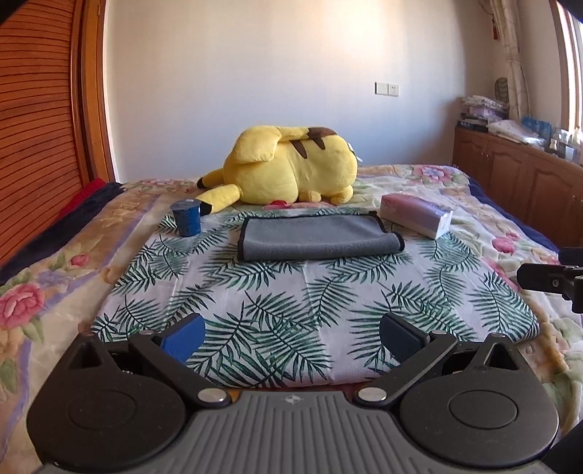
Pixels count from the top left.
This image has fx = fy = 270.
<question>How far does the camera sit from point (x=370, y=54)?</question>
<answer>1349 mm</answer>
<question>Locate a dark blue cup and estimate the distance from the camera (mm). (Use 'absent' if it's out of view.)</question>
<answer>(x=187, y=219), 513 mm</answer>
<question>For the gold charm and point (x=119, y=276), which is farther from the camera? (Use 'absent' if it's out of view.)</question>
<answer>absent</answer>
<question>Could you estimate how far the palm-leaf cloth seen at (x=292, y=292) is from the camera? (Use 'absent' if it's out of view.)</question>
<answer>377 mm</answer>
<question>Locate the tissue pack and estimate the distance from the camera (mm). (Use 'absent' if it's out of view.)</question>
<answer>(x=417, y=215), 531 mm</answer>
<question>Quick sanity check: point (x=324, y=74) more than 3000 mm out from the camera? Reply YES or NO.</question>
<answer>NO</answer>
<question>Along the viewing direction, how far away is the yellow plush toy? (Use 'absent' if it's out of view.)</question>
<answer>705 mm</answer>
